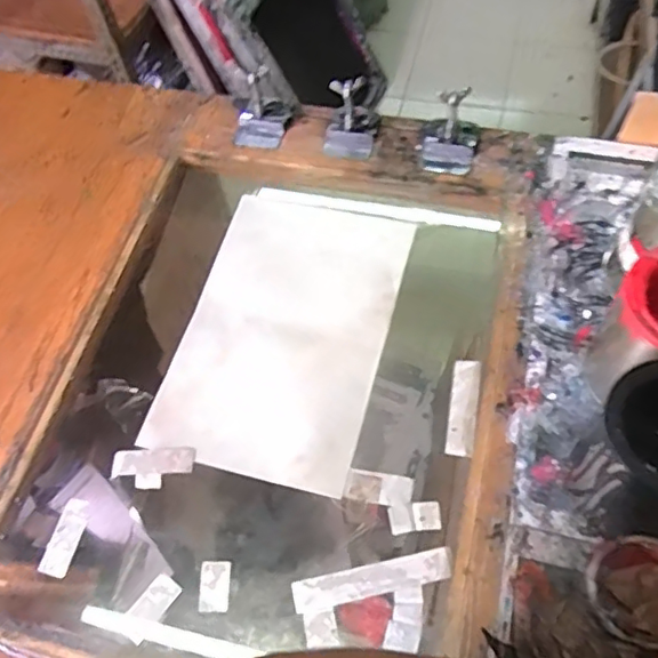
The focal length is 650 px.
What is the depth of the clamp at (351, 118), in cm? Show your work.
Endpoints: (359, 76), (351, 159)
True size ≈ 9.9 cm
Size in pixels = √((359 - 351)² + (159 - 76)²) = 83 px
Distance = focal length · true size / size in pixels = 650 · 9.9 / 83 = 77.5 cm
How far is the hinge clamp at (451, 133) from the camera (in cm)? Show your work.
Endpoints: (467, 87), (453, 175)
True size ≈ 10.2 cm
Size in pixels = √((467 - 453)² + (175 - 87)²) = 89 px
Distance = focal length · true size / size in pixels = 650 · 10.2 / 89 = 74.5 cm
